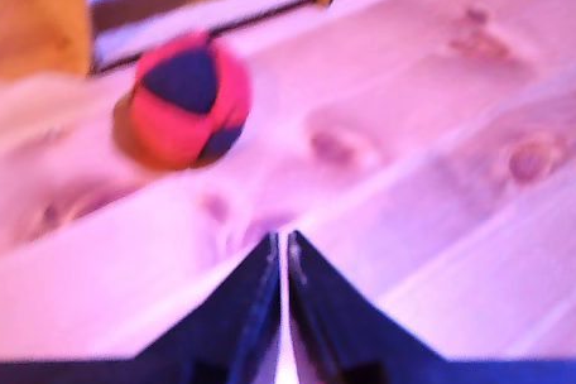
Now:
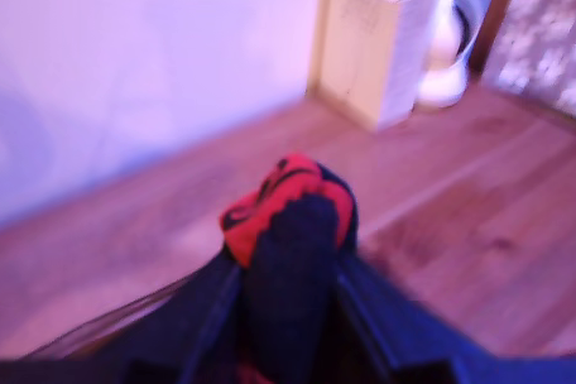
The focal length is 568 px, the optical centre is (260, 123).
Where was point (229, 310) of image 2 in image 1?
on the gripper
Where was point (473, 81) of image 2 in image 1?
out of view
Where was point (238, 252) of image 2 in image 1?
on the gripper
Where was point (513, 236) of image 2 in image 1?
out of view
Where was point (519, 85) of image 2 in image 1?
out of view
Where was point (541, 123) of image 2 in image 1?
out of view
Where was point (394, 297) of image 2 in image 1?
on the gripper
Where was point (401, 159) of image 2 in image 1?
out of view
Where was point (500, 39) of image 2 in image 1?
out of view
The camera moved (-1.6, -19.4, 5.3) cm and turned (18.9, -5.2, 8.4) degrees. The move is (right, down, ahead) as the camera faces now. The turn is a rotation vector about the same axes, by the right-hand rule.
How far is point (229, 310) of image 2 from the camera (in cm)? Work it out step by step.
In image 1: it moves with the camera, so can't triangulate
Estimated depth ≈ 9.5 cm
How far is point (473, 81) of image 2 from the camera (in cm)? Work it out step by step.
In image 1: out of view, so can't triangulate
Estimated depth ≈ 65.8 cm
